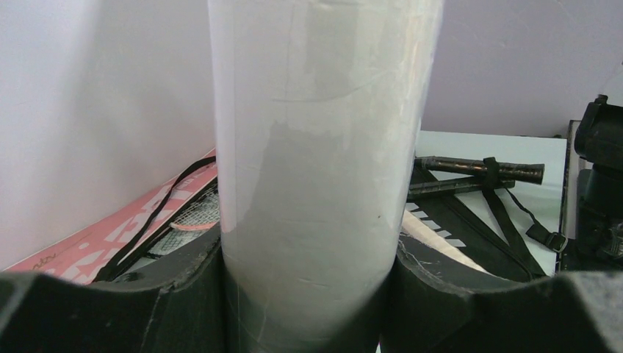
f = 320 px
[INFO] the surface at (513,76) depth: 0.655 meters.
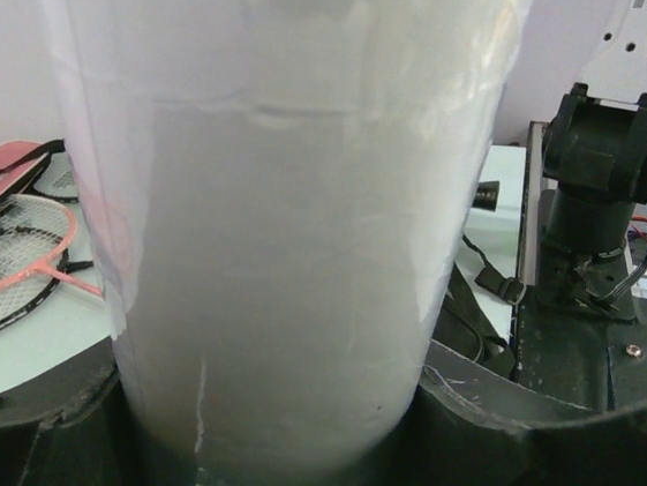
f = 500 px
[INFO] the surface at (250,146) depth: 0.051 meters.
